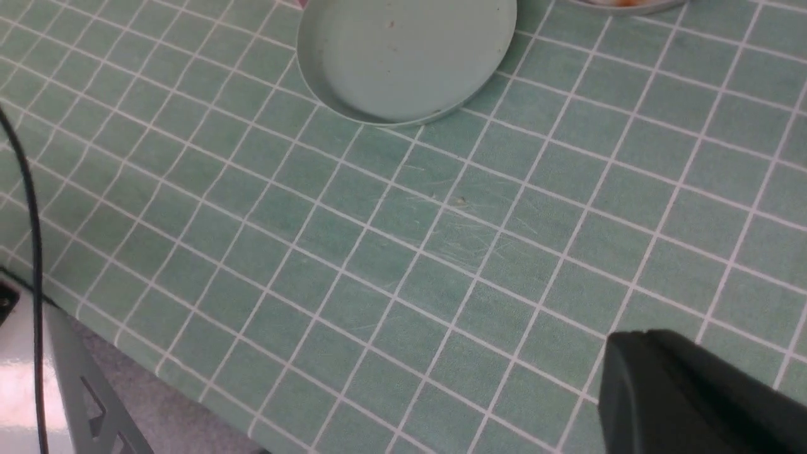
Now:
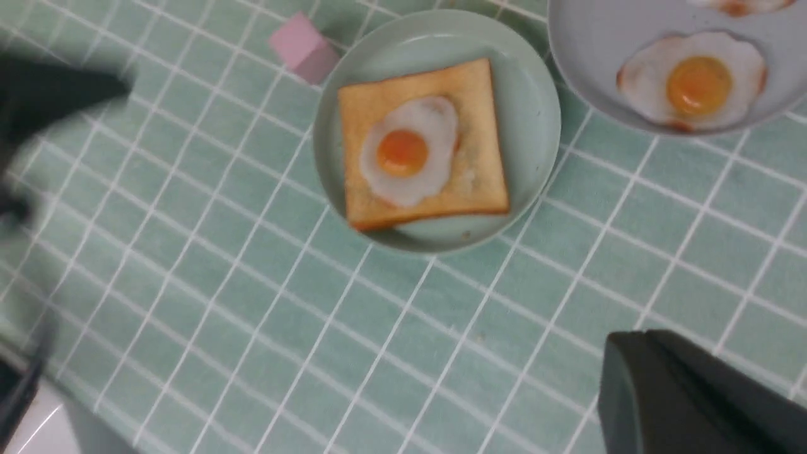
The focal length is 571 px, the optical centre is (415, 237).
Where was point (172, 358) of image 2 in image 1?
[160, 255]
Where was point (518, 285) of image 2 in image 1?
[494, 154]
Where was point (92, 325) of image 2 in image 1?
[80, 234]
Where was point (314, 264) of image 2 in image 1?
[303, 156]
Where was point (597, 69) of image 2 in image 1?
out of view
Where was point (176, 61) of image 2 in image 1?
[182, 4]
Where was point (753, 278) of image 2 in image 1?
[704, 122]
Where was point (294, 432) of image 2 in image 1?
[280, 307]
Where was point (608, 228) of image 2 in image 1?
[572, 96]
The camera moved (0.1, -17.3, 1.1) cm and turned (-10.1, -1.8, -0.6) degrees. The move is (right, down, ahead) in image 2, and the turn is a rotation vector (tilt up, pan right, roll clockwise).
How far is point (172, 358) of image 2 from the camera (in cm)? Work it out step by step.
In image 1: (160, 255)
Lens distortion: small
With the camera's turn undone = (160, 255) rotated by (10.1, 1.8, 0.6) degrees = (179, 152)
Disparity in y = 152 − 358 = -206 px
Pixels from centre = 152 − 237 = -85 px
Depth = (focal length × move down − pixels from centre × move ahead) ÷ disparity = (571 × (-17.3) − (-85) × 1.1) ÷ (-206) = (-9878.3 − (-93.5)) ÷ (-206) = -9784.8 ÷ (-206) = 47.5 cm
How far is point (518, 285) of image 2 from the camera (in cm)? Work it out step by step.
In image 1: (494, 154)
Lens distortion: small
With the camera's turn undone = (494, 154) rotated by (10.1, 1.8, 0.6) degrees = (518, 48)
Disparity in y = 48 − 285 = -237 px
Pixels from centre = 48 − 237 = -189 px
Depth = (focal length × move down − pixels from centre × move ahead) ÷ disparity = (571 × (-17.3) − (-189) × 1.1) ÷ (-237) = (-9878.3 − (-207.9)) ÷ (-237) = -9670.4 ÷ (-237) = 40.8 cm
